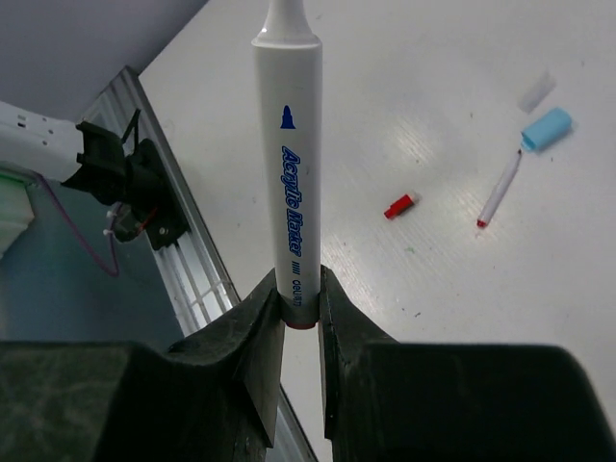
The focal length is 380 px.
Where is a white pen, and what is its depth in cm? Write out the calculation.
Pixel: (510, 172)
Edge pixels: (479, 227), (521, 150)
Span in pixels = √((521 - 479)² + (227 - 150)²) = 88 px
True span ≈ 9.0 cm
Distance = focal length · true span / span in pixels = 380 · 9.0 / 88 = 38.9 cm
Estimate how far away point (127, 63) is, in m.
0.725
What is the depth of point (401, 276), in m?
0.412
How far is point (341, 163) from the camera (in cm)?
47.5
